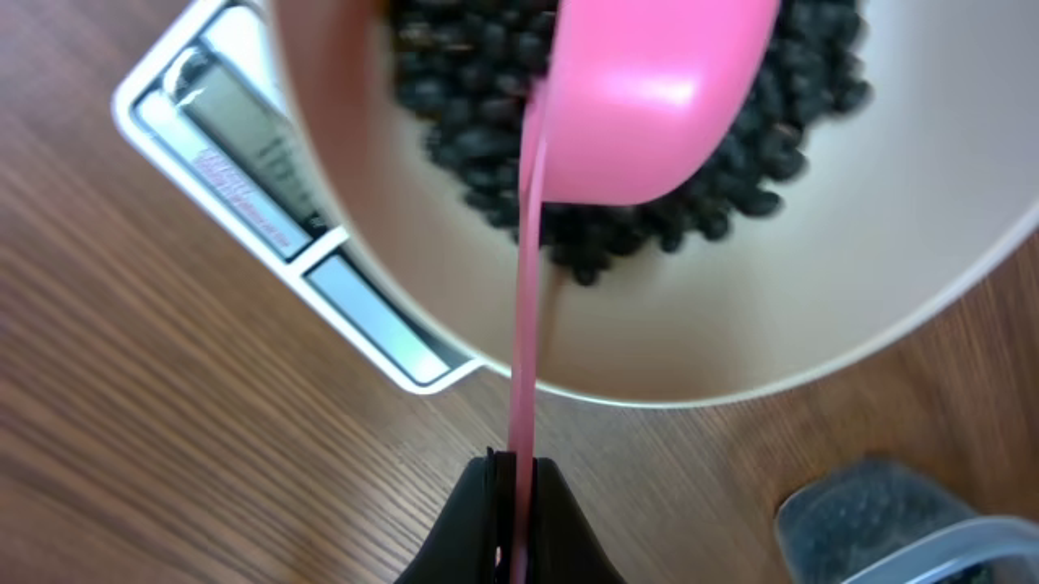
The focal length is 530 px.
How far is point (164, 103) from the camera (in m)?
0.163
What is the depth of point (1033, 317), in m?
0.259
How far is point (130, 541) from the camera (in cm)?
26.2
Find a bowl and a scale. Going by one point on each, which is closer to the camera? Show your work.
Bowl: pixel (711, 325), depth ≈ 14.5 cm
Scale: pixel (200, 114), depth ≈ 16.5 cm
Comparison: 14.5 < 16.5
Closer: bowl
